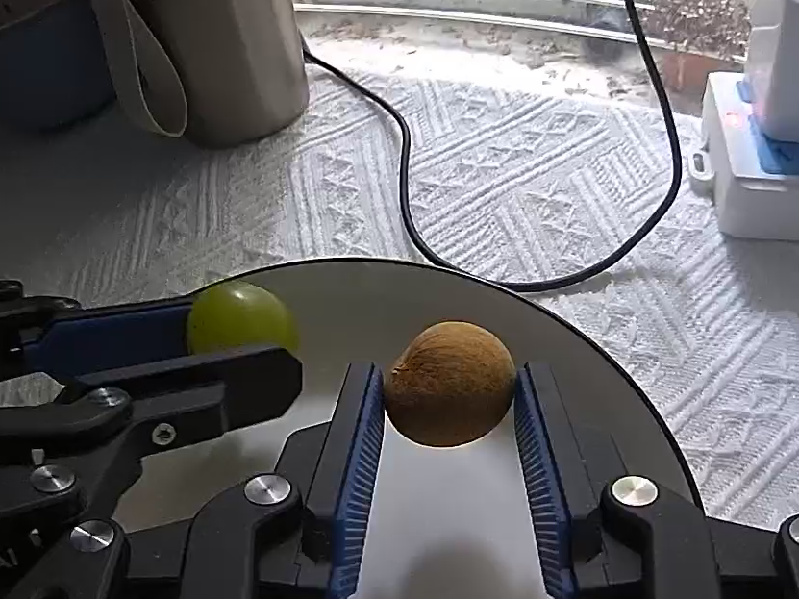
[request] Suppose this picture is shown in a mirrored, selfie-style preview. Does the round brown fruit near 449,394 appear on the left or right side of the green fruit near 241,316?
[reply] Left
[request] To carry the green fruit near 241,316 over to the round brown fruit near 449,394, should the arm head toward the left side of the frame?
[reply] No
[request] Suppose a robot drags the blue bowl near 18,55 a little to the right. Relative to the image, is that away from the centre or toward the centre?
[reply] Toward the centre
